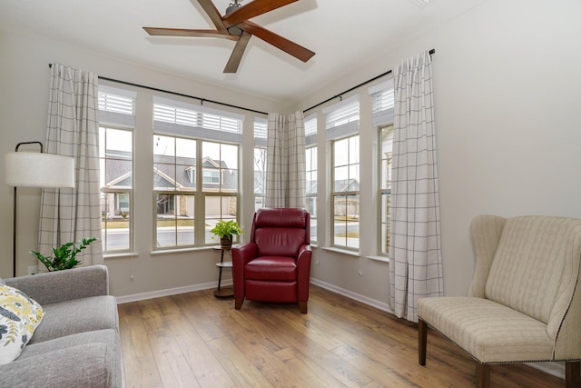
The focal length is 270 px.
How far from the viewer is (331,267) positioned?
3689 millimetres

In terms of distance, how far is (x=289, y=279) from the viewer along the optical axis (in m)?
2.85

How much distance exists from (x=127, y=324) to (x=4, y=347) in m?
1.66

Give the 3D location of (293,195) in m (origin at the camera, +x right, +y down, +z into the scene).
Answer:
(0.05, 0.03, 4.07)

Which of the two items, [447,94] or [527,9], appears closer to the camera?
[527,9]

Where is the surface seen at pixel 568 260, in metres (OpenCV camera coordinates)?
(1.43, 0.34, 1.41)

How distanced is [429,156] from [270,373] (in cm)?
217

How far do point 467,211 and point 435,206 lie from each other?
249 mm

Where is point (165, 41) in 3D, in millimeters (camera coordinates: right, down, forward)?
(-1268, -1550, 2791)

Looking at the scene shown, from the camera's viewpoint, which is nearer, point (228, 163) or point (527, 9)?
point (527, 9)

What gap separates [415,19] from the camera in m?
2.45

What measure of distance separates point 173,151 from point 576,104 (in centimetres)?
380

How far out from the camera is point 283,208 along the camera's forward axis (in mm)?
3607

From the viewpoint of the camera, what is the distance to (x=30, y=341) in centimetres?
133

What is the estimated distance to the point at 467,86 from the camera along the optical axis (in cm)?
231

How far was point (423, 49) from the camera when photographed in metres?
2.62

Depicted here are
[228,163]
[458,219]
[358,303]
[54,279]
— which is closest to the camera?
[54,279]

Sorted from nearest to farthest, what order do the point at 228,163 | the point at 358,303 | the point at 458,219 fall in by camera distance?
the point at 458,219
the point at 358,303
the point at 228,163

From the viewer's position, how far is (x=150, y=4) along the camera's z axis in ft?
7.40

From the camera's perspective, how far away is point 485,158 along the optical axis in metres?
2.20

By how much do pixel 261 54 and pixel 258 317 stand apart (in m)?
2.79

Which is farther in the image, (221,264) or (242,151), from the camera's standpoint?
(242,151)

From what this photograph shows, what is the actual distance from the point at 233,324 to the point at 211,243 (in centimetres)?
149
